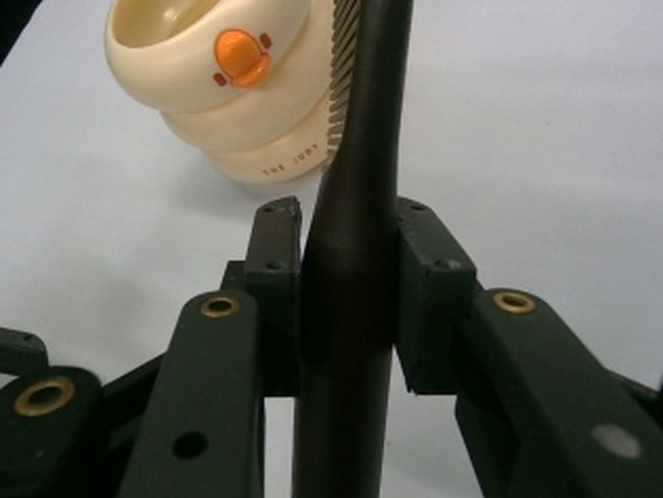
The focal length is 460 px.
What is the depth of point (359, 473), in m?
0.09
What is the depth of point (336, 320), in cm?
8.9
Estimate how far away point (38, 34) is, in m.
0.49
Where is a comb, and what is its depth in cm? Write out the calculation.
Pixel: (349, 265)
Edges: (306, 243), (398, 248)
Size in pixels = √((398 - 306)² + (248 - 243)²) = 92 px
Actual size ≈ 1.8 cm
Depth = focal length × actual size / size in pixels = 460 × 1.8 / 92 = 9.0 cm
